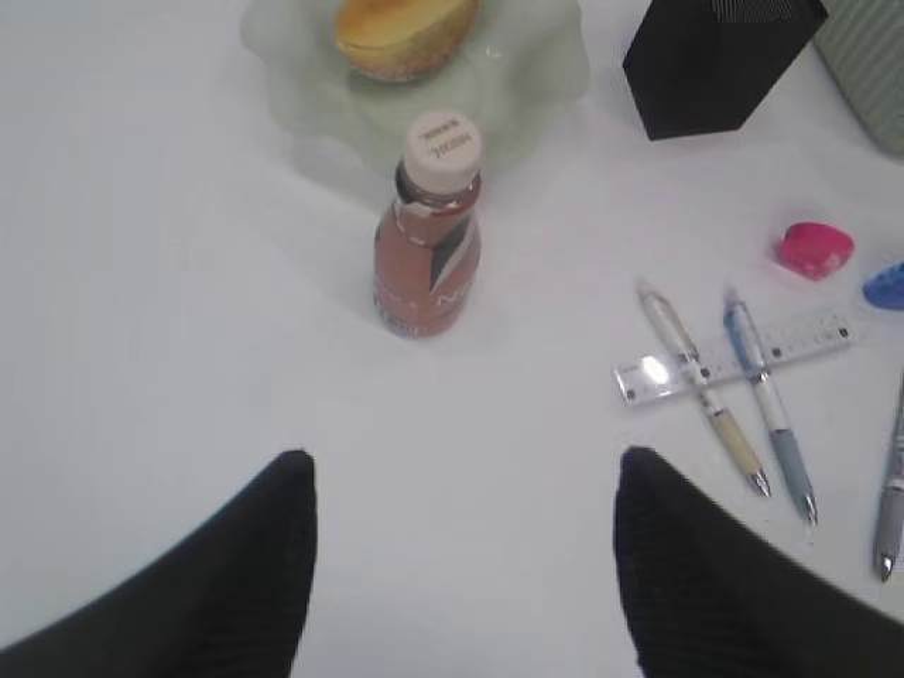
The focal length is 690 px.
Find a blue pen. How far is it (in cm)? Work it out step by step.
Position in the image: (745, 338)
Edge pixels: (727, 294), (816, 523)
Size in pixels = √((816 − 727)² + (523 − 294)²) = 246 px
True size ≈ 14.5 cm
Distance from the camera = focal length × true size ÷ size in pixels = 690 × 14.5 ÷ 246 = 40.7 cm
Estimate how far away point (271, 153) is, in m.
0.46
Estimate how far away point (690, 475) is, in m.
0.41
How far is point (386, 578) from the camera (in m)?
0.37
